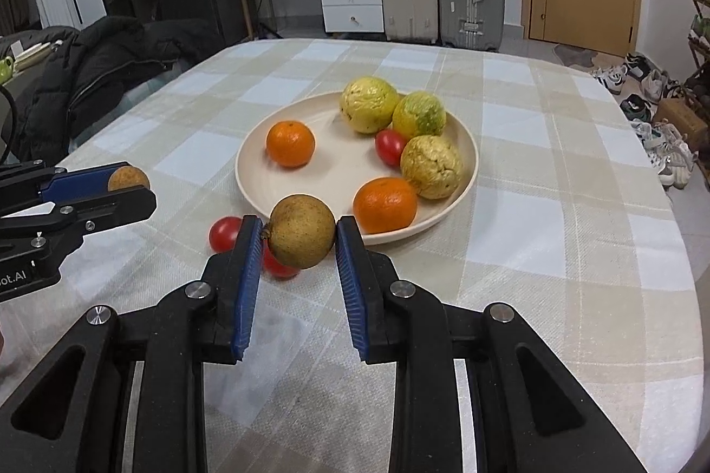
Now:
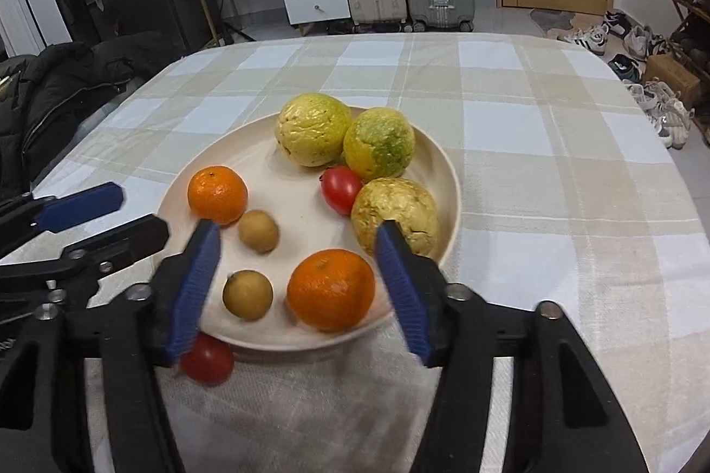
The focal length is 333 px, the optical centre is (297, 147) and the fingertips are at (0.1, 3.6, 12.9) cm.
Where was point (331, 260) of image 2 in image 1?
[388, 181]
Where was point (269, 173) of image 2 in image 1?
[329, 135]
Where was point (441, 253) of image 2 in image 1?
[460, 193]
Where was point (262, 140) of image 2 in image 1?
[325, 110]
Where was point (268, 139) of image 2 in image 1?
[330, 110]
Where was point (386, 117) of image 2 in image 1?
[428, 97]
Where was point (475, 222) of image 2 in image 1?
[487, 182]
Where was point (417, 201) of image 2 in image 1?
[449, 149]
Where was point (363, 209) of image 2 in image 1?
[411, 151]
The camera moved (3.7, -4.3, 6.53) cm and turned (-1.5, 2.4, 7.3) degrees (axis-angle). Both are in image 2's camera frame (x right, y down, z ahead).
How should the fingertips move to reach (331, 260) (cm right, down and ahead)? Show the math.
In image 1: (388, 181)
Lens distortion: small
Corrected for the turn = (388, 181) rotated by (1.5, -2.4, -7.3) degrees = (376, 161)
Shift in y = 161 - 260 = -99 px
Pixels from centre = 161 - 147 = 14 px
Depth = (focal length * move down - pixels from centre * move ahead) / shift = (333 * (-4.3) - 14 * 6.53) / (-99) = (-1431.9 - 91.42) / (-99) = -1523.32 / (-99) = 15.4 cm
Right of the camera ≈ 1.6 cm
Down from the camera ≈ 5.4 cm
From the fingertips = (right, down, depth) - fingertips = (1.6, 5.4, 15.4) - (0.1, 3.6, 12.9) = (1.5, 1.8, 2.5) cm
If I closed now, would that point be between the fingertips? no
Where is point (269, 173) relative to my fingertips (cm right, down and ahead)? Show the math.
In image 1: (329, 135)
Lens distortion: small
Corrected for the turn = (329, 135) rotated by (1.5, -2.4, -7.3) degrees = (313, 123)
Shift in y = 123 - 173 = -50 px
Pixels from centre = 123 - 147 = -24 px
Depth = (focal length * move down - pixels from centre * move ahead) / shift = (333 * (-4.3) - (-24) * 6.53) / (-50) = (-1431.9 - (-156.72)) / (-50) = -1275.18 / (-50) = 25.5 cm
Right of the camera = (x - centre x) * depth / focal length = (269 - 297) * 25.5 / 333 = -2.1 cm
Down from the camera = (y - centre y) * depth / focal length = (173 - 147) * 25.5 / 333 = 2.0 cm
From the fingertips = (right, down, depth) - fingertips = (-2.1, 2.0, 25.5) - (0.1, 3.6, 12.9) = (-2.2, -1.6, 12.6) cm
If I closed now, would that point be between the fingertips? no
